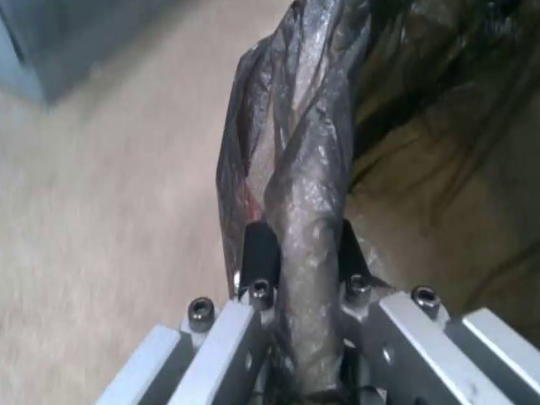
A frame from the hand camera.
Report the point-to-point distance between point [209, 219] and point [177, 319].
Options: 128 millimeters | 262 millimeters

128 millimeters

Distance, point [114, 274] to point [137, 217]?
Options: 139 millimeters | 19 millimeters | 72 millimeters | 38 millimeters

72 millimeters

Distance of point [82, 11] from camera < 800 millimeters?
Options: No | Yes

Yes

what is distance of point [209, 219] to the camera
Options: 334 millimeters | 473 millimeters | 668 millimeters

473 millimeters

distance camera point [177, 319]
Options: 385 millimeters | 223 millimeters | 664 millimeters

385 millimeters

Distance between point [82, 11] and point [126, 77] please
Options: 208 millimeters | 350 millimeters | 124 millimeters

124 millimeters

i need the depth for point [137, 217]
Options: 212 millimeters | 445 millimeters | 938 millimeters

445 millimeters

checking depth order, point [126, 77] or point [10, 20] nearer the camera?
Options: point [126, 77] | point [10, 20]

point [10, 20]

